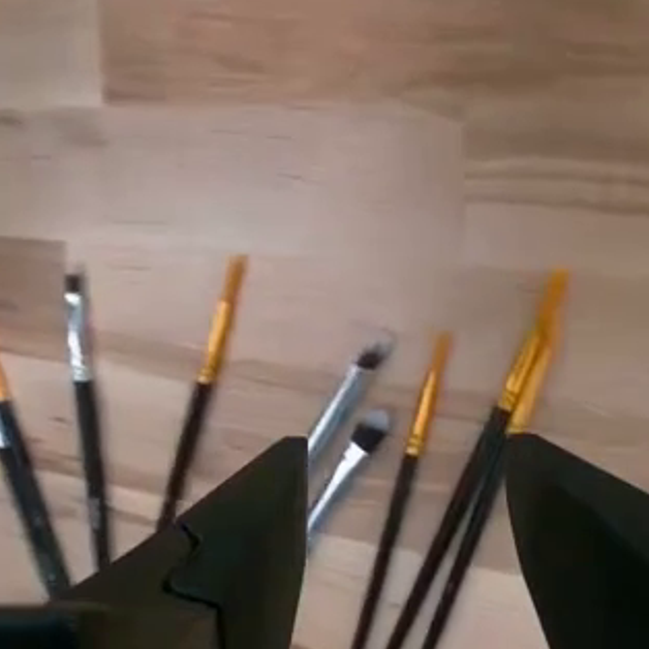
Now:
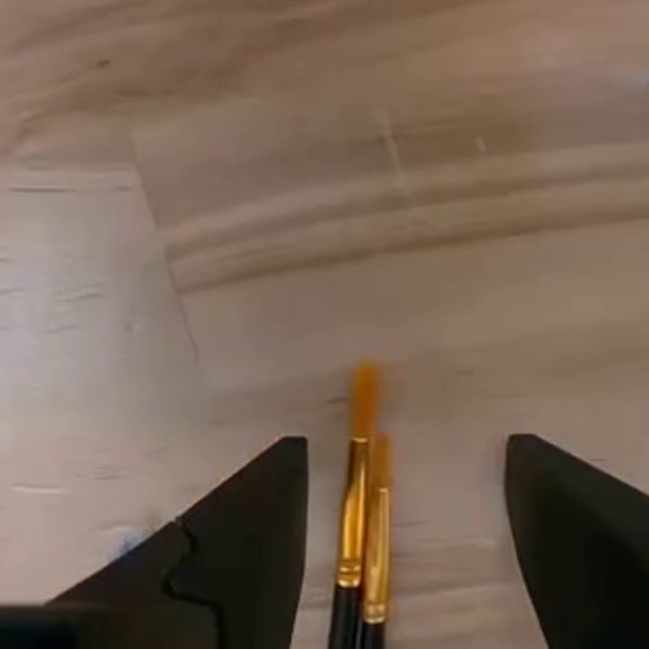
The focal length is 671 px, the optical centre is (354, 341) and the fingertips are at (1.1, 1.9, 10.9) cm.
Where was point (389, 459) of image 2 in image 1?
[556, 332]
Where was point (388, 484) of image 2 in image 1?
[550, 350]
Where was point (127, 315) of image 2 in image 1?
[428, 206]
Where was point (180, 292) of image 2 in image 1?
[466, 200]
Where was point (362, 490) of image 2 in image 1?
[534, 347]
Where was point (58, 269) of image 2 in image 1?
[397, 168]
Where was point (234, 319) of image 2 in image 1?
[492, 224]
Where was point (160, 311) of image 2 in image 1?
[448, 208]
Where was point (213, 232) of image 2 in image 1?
[498, 170]
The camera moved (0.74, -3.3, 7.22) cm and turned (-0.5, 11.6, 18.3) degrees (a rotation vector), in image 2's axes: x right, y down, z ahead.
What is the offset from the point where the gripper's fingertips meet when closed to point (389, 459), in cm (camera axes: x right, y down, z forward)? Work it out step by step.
Same point in image 1: (556, 332)
Lens distortion: small
With the camera's turn undone = (556, 332) rotated by (0.5, -11.6, -18.3) degrees = (403, 287)
Disparity in y = 287 - 459 = -172 px
Pixels from centre = 287 - 341 = -54 px
Depth = (focal length * move down - pixels from centre * move ahead) / disparity = (671 * (-3.3) - (-54) * 7.22) / (-172) = (-2214.3 - (-389.88)) / (-172) = -1824.42 / (-172) = 10.6 cm
Right of the camera = (x - centre x) * depth / focal length = (389 - 354) * 10.6 / 671 = 0.6 cm
Down from the camera = (y - centre y) * depth / focal length = (459 - 341) * 10.6 / 671 = 1.9 cm
From the fingertips = (right, down, depth) - fingertips = (0.6, 1.9, 10.6) - (1.1, 1.9, 10.9) = (-0.5, 0.0, -0.3) cm
Between the fingers? yes
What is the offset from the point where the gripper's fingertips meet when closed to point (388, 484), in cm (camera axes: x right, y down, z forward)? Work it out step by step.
Same point in image 1: (550, 350)
Lens distortion: small
With the camera's turn undone = (550, 350) rotated by (0.5, -11.6, -18.3) degrees = (404, 305)
Disparity in y = 305 - 484 = -179 px
Pixels from centre = 305 - 341 = -36 px
Depth = (focal length * move down - pixels from centre * move ahead) / disparity = (671 * (-3.3) - (-36) * 7.22) / (-179) = (-2214.3 - (-259.92)) / (-179) = -1954.38 / (-179) = 10.9 cm
Right of the camera = (x - centre x) * depth / focal length = (388 - 354) * 10.9 / 671 = 0.6 cm
Down from the camera = (y - centre y) * depth / focal length = (484 - 341) * 10.9 / 671 = 2.3 cm
From the fingertips = (right, down, depth) - fingertips = (0.6, 2.3, 10.9) - (1.1, 1.9, 10.9) = (-0.5, 0.4, 0.0) cm
Between the fingers? yes
